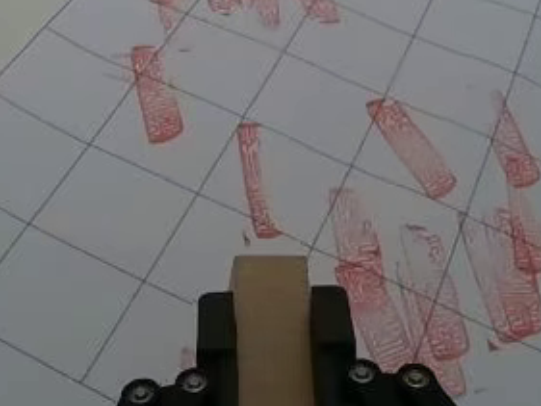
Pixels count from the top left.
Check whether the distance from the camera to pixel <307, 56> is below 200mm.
No
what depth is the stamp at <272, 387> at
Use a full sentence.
The image puts the stamp at <272, 387> at a depth of 164mm.
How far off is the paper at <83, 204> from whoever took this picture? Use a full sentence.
The distance from the camera to the paper at <83, 204> is 239mm.
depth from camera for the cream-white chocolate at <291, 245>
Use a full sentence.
I can't tell, because I don't see any cream-white chocolate.
